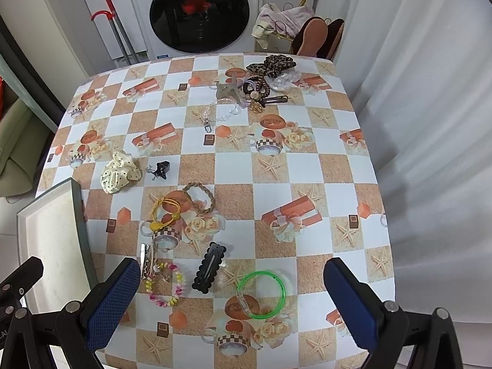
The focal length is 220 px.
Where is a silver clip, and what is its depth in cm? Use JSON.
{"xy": [144, 256], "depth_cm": 33.6}
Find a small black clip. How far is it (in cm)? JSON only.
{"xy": [161, 168], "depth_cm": 37.3}
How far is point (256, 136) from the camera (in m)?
0.413
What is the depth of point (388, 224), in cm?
54.1
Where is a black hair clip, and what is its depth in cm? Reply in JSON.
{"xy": [209, 268], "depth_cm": 32.6}
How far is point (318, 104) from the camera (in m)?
0.443
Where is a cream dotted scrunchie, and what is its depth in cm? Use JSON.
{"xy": [118, 171], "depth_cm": 37.4}
